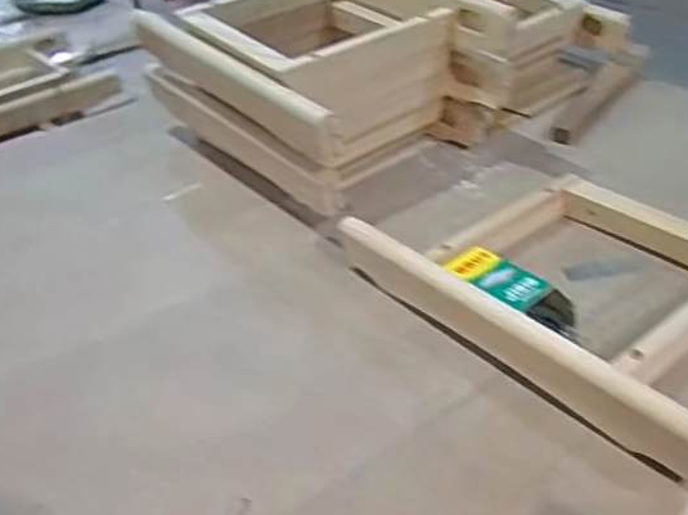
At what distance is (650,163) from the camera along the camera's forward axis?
109.8cm

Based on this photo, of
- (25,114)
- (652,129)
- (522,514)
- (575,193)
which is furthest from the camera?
(25,114)

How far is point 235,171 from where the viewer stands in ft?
3.895

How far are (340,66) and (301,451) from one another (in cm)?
52.6

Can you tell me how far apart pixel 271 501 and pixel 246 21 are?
2.592 feet

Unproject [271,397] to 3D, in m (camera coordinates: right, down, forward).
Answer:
(-0.073, 0.142, 0.760)

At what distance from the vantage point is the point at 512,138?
3.947 feet

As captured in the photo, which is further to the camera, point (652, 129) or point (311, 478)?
point (652, 129)

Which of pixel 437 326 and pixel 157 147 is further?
pixel 157 147

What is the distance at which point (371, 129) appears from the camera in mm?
1097

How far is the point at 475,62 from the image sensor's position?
110.1 cm

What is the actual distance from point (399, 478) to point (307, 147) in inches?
18.04

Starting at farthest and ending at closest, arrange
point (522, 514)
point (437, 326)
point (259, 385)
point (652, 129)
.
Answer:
point (652, 129), point (437, 326), point (259, 385), point (522, 514)

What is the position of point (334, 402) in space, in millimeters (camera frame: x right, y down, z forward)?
(-9, 146, 751)

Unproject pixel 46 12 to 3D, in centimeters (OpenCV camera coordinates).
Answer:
(-99.3, -82.2, 260.4)

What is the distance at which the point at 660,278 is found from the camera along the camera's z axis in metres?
0.871

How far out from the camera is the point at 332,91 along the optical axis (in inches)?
39.70

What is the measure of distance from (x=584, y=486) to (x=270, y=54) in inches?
26.93

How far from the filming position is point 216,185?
1.171m

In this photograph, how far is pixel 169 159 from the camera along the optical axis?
1247 millimetres

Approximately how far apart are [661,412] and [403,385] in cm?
25.7

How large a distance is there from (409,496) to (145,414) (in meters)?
0.281

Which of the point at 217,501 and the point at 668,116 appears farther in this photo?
the point at 668,116
